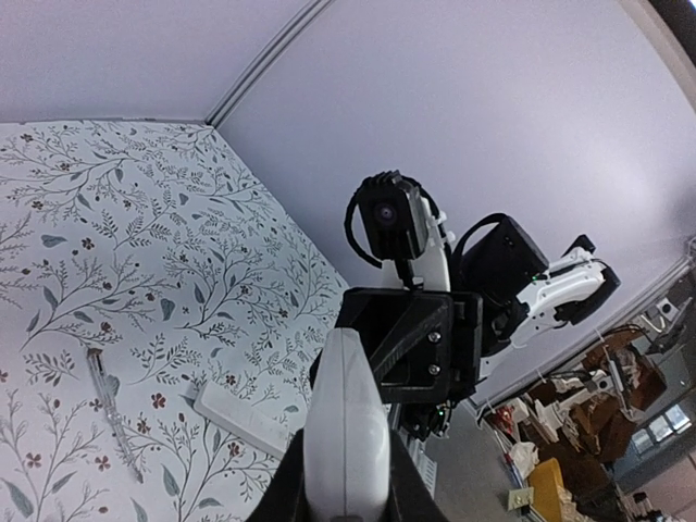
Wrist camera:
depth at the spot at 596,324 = 0.76 metres
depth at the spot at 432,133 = 0.75 metres
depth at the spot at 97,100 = 0.48 metres
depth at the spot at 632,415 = 3.22 metres
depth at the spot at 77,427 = 0.24 metres
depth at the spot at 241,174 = 0.77 metres
